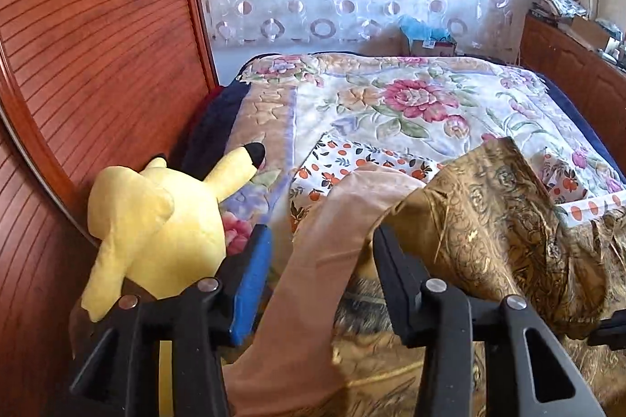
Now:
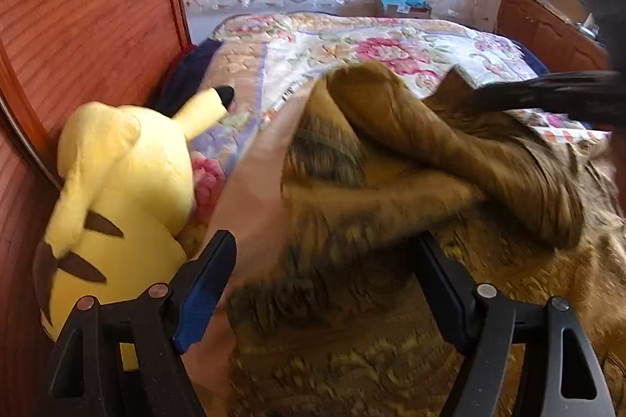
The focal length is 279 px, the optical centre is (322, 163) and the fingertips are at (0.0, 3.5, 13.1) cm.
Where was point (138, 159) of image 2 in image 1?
[171, 231]
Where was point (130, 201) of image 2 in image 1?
[165, 271]
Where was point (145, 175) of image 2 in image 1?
[179, 245]
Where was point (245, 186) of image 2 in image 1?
[290, 307]
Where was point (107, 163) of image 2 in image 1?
[141, 238]
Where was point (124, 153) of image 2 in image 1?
[158, 228]
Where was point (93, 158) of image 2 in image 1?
[127, 233]
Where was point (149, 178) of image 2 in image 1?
[183, 248]
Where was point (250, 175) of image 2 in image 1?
[294, 294]
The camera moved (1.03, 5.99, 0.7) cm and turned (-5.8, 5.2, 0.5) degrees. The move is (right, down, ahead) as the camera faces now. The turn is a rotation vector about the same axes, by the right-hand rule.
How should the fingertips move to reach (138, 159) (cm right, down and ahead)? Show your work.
Match in image 1: (171, 231)
Lens distortion: too large to triangulate
Depth ≈ 27.9 cm
Right of the camera ≈ -22.0 cm
Down from the camera ≈ -0.5 cm
Offset = (right, down, depth) - fingertips = (-22.0, -0.5, 27.9) - (0.0, 3.5, 13.1) = (-22.0, -4.0, 14.8) cm
Between the fingers? no
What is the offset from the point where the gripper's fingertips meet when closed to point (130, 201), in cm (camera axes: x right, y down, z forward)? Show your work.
Match in image 1: (165, 271)
Lens distortion: too large to triangulate
Depth ≈ 26.3 cm
Right of the camera ≈ -22.1 cm
Down from the camera ≈ 4.4 cm
Offset = (right, down, depth) - fingertips = (-22.1, 4.4, 26.3) - (0.0, 3.5, 13.1) = (-22.1, 0.9, 13.2) cm
Between the fingers? no
